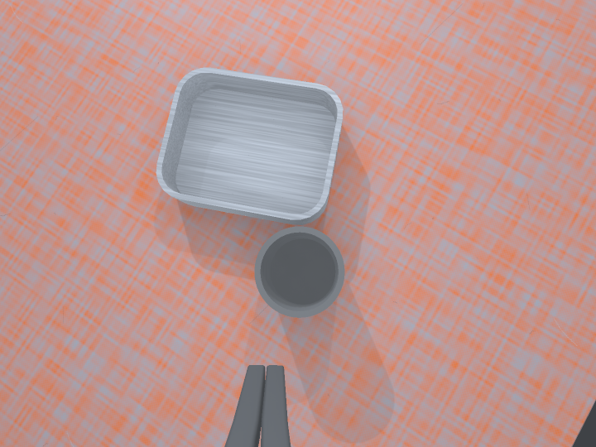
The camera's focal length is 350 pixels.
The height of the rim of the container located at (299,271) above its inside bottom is 4 centimetres.
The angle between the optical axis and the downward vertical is 9°.
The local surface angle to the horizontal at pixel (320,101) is 89°.
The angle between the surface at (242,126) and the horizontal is 0°.
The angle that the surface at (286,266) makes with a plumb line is 90°.
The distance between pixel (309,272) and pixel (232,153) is 10 centimetres.
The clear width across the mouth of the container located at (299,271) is 4 centimetres.
